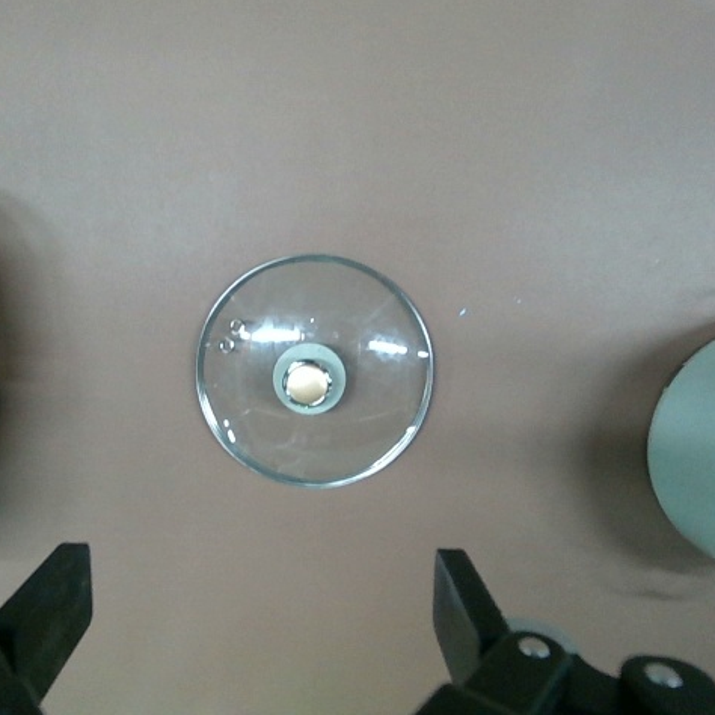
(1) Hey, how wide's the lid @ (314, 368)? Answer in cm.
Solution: I'd estimate 24.1 centimetres.
